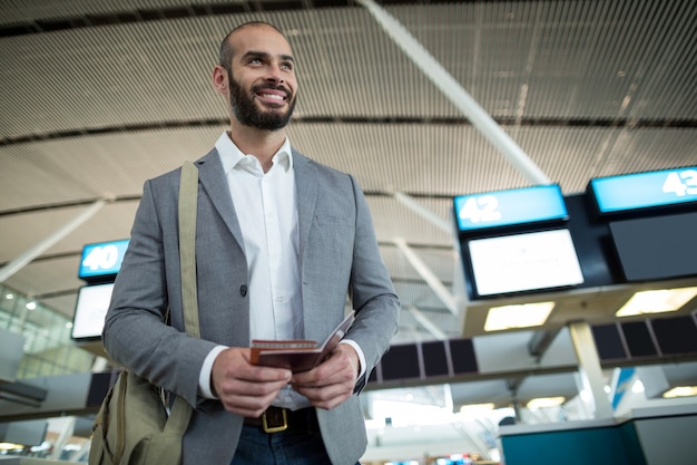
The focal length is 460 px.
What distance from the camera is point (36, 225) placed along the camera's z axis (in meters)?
13.7

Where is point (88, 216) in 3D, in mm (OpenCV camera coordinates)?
(-7059, -423, 12539)

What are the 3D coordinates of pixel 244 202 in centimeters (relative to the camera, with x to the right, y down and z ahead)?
(-32, -9, 141)

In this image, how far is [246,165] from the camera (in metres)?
1.48

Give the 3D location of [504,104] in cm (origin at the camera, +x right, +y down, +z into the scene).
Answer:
(314, -257, 928)

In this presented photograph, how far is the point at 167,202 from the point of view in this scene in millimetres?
1331

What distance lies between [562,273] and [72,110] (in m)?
9.73

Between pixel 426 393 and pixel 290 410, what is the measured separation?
134 ft

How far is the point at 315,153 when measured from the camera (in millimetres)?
10930

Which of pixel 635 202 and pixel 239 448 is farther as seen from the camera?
pixel 635 202

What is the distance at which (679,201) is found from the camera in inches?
203

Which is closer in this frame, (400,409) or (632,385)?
(632,385)

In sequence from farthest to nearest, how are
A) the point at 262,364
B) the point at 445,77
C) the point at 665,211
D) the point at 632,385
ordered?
the point at 632,385
the point at 445,77
the point at 665,211
the point at 262,364

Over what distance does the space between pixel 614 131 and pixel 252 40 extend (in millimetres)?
10267

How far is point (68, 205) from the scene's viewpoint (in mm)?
12930

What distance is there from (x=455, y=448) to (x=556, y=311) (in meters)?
28.1

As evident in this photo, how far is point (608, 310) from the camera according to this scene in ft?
20.1

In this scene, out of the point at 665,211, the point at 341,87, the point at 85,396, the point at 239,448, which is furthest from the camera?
the point at 85,396

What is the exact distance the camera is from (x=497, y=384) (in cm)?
1326

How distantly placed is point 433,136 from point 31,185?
33.7 feet

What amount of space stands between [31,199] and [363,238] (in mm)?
14058

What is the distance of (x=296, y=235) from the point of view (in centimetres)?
140

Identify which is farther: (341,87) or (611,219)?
(341,87)
